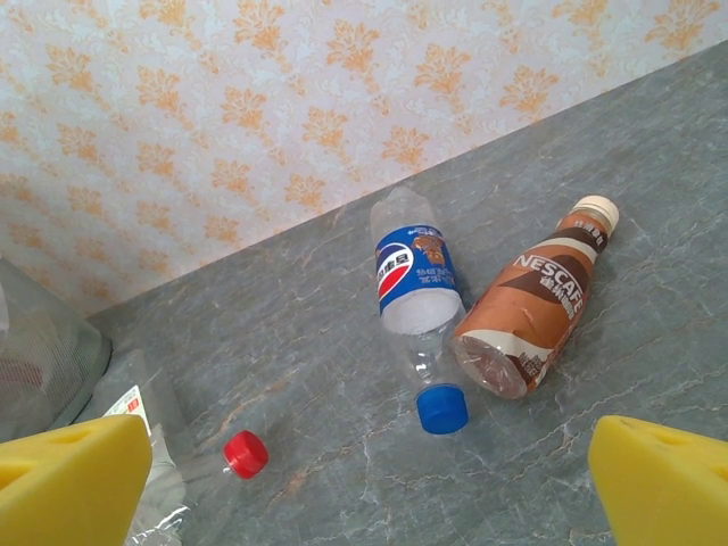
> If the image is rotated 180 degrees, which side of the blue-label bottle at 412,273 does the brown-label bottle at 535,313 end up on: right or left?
left
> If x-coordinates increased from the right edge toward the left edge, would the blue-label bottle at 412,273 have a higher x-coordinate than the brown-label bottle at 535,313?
yes
